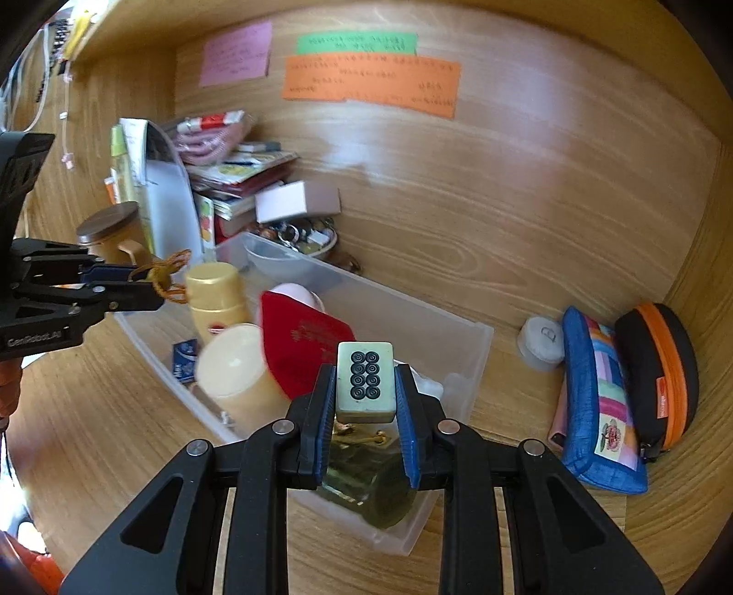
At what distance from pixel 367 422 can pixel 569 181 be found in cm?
28.0

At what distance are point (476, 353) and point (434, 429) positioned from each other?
127 mm

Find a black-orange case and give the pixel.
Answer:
(659, 375)

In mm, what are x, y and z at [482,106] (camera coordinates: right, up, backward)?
(115, 189, -204)

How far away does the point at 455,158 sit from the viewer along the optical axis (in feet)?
0.813

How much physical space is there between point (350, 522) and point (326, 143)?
347 millimetres

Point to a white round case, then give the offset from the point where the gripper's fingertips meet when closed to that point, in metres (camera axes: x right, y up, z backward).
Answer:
[540, 341], offset (0.194, -0.004, -0.134)

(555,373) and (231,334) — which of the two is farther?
(555,373)

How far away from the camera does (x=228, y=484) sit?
2.47 inches

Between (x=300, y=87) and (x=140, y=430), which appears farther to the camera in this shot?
(x=300, y=87)

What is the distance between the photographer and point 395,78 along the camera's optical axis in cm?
21.9

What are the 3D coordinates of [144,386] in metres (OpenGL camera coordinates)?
(-0.202, -0.077, -0.196)

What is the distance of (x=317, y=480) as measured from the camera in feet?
0.219

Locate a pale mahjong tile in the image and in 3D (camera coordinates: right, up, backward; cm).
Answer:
[366, 382], at (0.2, -3.2, -11.3)

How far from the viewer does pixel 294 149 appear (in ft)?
1.026

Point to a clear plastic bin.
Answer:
(462, 329)

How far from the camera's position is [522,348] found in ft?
0.910

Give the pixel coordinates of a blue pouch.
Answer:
(595, 402)

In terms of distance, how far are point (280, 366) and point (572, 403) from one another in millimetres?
233

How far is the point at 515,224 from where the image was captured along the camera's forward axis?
0.256 meters

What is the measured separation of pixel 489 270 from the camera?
29.7 cm

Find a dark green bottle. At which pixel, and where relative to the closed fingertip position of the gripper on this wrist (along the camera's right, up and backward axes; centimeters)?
(366, 485), offset (0.1, -4.4, 2.2)
